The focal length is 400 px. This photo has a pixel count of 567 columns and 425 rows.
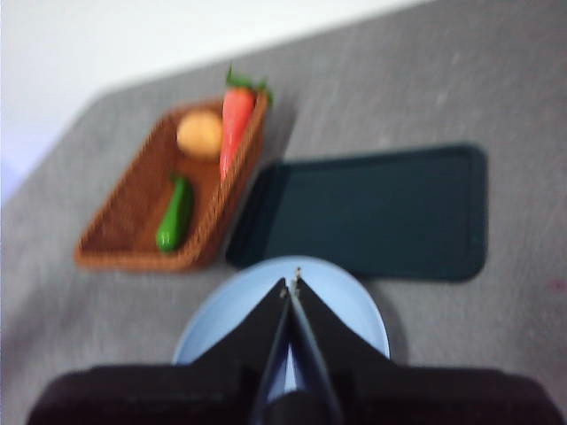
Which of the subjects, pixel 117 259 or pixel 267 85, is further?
pixel 267 85

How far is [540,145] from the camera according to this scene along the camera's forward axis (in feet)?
1.283

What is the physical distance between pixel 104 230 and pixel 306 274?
29.1cm

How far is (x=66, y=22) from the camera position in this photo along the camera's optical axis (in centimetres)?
87.6

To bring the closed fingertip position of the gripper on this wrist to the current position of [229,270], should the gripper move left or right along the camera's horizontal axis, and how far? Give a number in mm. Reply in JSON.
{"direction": "left", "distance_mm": 69}

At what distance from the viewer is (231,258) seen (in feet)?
1.504

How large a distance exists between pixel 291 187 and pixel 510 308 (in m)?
0.272

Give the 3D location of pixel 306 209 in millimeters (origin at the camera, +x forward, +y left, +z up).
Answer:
(461, -19, 2)

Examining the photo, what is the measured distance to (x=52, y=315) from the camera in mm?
532

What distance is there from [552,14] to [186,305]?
57.0 centimetres

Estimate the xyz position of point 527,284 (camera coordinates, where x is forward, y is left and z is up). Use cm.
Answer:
(31.7, -18.7, -5.8)

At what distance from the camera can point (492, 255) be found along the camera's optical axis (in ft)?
1.127

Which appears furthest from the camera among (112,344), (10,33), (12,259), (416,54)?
(10,33)

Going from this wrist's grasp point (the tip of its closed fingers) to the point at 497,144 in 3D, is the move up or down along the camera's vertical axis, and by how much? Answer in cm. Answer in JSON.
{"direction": "up", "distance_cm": 9.4}

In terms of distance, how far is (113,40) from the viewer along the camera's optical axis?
89.0cm

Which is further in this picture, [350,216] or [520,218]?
[350,216]

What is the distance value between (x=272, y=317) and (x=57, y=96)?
1.191 m

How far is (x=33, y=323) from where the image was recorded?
0.538m

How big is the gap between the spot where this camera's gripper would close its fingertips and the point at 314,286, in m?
0.255

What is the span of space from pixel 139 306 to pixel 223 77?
0.482m

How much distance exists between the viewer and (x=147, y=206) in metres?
0.570

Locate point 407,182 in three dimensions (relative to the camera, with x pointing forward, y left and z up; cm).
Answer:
(42.4, -12.5, 3.0)

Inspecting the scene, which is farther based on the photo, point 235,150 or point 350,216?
point 235,150

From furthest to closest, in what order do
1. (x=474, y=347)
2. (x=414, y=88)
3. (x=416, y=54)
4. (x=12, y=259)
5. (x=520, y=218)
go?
(x=12, y=259)
(x=416, y=54)
(x=414, y=88)
(x=520, y=218)
(x=474, y=347)

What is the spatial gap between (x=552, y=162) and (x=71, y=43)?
98.7 cm

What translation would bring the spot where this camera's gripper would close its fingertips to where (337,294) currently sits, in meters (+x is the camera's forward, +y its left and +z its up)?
(0.233, -0.043, -0.051)

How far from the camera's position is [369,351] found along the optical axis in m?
0.086
